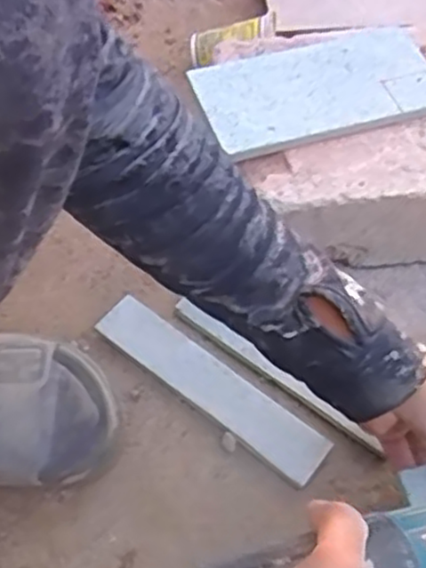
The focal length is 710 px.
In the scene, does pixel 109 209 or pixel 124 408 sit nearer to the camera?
pixel 109 209

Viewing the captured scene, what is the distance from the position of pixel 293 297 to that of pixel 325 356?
0.042m

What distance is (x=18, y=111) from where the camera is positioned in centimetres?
17.7

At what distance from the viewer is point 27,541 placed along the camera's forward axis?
47.9cm

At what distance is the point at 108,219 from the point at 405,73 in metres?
0.330

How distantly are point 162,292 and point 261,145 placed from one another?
0.481 ft

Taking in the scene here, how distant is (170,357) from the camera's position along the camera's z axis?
54.6cm

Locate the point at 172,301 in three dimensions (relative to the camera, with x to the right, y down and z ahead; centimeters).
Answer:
(-3.4, 1.5, 58.8)

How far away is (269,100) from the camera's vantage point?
574 mm

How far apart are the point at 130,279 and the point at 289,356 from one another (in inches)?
8.76

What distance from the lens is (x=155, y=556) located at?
477 millimetres

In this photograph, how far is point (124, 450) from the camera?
0.516 metres

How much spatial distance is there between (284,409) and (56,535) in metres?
0.184

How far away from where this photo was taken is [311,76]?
582mm

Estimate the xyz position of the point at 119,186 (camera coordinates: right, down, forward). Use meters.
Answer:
(-0.049, -0.051, 0.368)

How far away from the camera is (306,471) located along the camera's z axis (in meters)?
0.505

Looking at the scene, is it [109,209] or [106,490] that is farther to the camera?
[106,490]

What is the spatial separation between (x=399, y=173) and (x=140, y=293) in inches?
9.10

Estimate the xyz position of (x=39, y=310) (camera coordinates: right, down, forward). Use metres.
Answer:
(-0.145, 0.022, 0.588)

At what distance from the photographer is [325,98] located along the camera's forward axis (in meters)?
0.569
